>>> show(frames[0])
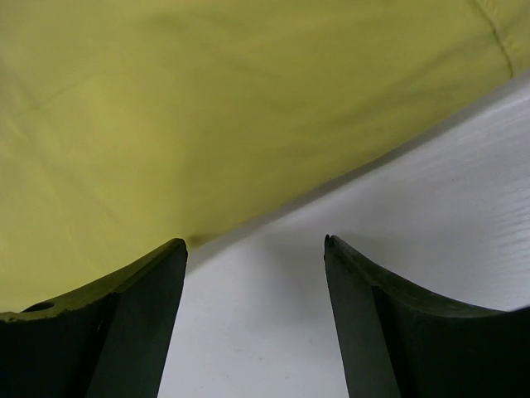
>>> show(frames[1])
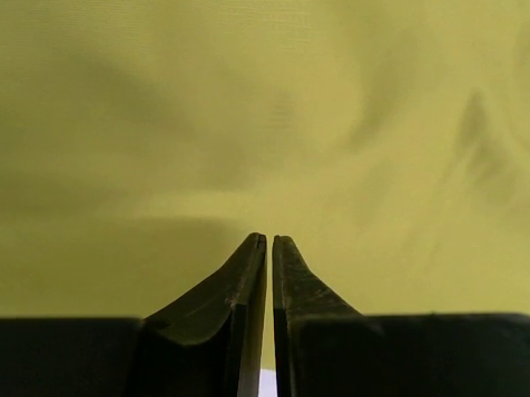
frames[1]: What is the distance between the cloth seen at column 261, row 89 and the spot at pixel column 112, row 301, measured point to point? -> 101 mm
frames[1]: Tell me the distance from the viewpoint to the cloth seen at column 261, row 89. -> 161 mm
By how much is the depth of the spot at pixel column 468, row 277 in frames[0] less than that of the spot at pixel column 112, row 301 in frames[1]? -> 29 mm
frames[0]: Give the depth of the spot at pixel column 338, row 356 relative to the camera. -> 197 mm
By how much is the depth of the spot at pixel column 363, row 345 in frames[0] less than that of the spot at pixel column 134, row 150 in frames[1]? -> 69 mm
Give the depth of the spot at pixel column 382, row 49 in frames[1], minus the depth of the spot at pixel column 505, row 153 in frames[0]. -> 43 mm
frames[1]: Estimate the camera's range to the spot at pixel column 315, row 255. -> 186 mm
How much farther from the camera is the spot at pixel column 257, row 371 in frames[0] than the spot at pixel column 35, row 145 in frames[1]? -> 91 mm
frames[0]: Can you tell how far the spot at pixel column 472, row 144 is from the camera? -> 128 mm
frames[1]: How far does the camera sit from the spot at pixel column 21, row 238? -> 157 mm
